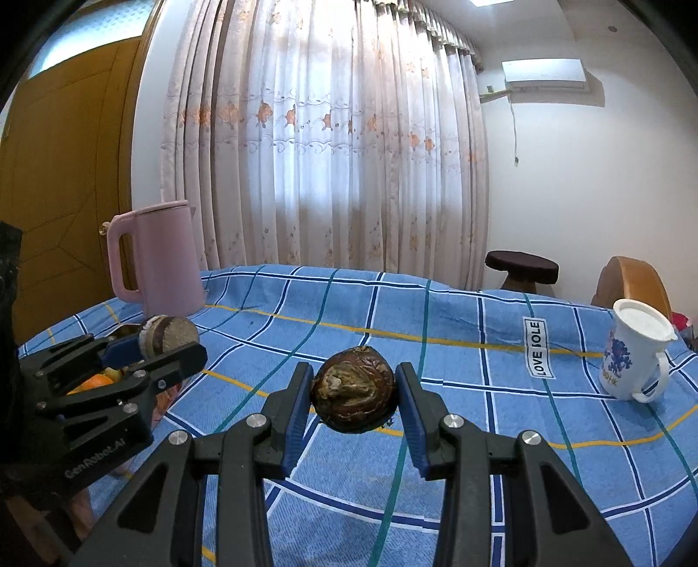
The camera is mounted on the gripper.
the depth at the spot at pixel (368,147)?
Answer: 128 cm
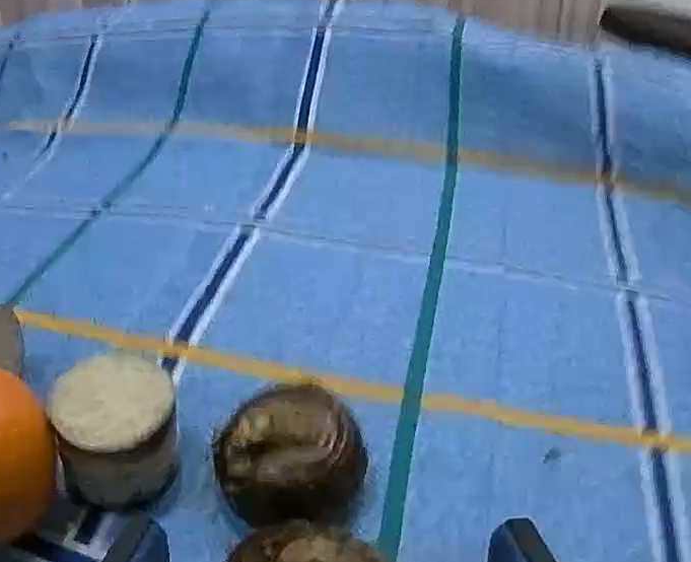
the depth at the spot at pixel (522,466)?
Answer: 16 cm
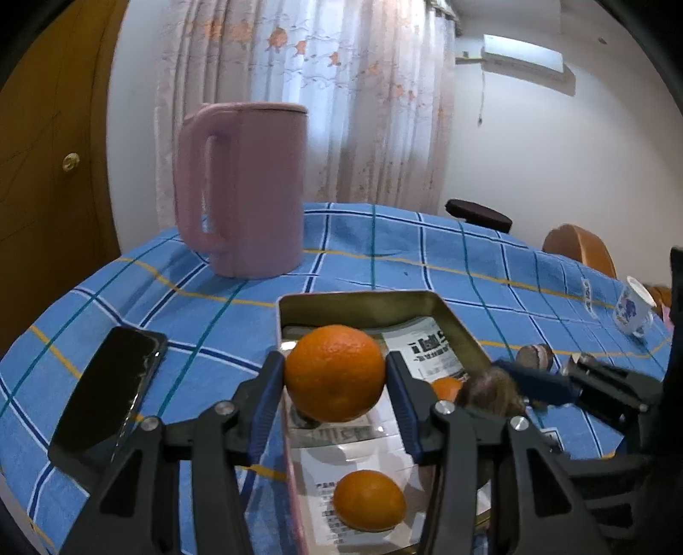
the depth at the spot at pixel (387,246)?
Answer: 39 cm
